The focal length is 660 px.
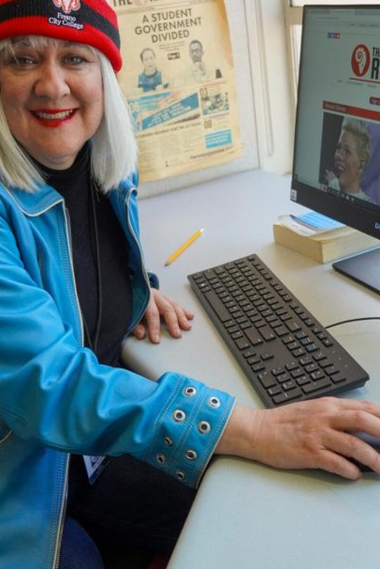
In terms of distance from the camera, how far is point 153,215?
161 cm

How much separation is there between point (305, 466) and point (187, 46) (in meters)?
1.20

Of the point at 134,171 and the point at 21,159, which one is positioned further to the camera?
the point at 134,171

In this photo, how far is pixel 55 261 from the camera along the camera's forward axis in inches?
39.5

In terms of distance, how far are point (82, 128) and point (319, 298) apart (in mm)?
476

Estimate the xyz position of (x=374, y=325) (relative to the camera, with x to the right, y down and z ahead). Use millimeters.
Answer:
(275, 61, 994)

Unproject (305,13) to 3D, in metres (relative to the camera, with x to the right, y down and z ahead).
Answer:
(0.21, -0.48, 1.17)

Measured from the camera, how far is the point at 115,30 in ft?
3.49

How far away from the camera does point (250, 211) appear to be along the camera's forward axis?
1532 mm

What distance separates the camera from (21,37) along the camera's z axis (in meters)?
0.95

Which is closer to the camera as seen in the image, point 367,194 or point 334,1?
point 367,194

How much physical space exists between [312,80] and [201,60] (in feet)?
1.82

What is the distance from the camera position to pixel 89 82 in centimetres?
103

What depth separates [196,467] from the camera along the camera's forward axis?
2.54 feet

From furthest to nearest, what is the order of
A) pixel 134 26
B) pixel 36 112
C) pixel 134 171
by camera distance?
pixel 134 26
pixel 134 171
pixel 36 112

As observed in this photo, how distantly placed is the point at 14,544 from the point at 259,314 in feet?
1.53

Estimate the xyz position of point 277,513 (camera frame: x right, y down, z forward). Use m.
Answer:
(0.09, 0.23, 0.69)

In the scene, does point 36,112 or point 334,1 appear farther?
point 334,1

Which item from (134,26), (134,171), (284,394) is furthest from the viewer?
(134,26)

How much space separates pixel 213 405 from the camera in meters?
0.79

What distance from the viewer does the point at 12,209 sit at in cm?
92

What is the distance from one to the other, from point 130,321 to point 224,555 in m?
0.55

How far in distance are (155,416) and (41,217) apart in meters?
0.38
